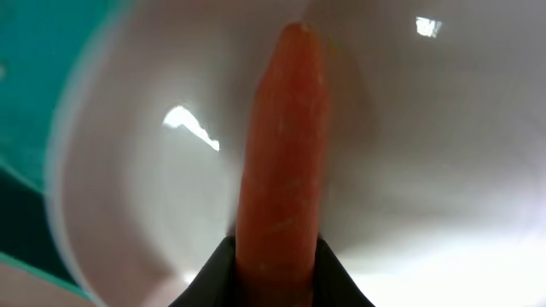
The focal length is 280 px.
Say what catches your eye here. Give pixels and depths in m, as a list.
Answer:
- round white plate (426, 170): 0.079 m
- whole orange carrot (281, 146): 0.069 m

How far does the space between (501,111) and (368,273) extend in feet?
0.230

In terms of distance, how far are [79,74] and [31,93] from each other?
1.6cm

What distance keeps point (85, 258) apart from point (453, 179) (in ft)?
0.383

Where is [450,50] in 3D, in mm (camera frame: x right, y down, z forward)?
(39, -23, 61)

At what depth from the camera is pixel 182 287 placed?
0.105 m

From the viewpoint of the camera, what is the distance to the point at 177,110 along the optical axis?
0.229ft

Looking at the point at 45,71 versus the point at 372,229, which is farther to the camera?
the point at 372,229

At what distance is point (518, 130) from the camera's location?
73mm

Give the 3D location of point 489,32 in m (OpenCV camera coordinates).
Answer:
(0.047, -0.026, 0.060)

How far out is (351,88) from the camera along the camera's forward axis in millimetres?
67

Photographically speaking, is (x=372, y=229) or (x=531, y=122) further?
(x=372, y=229)

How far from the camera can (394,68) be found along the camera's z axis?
0.064 m

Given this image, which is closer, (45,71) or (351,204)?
(45,71)

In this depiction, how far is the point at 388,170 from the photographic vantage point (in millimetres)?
80

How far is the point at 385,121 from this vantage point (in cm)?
7.2

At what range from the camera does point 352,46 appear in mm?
61
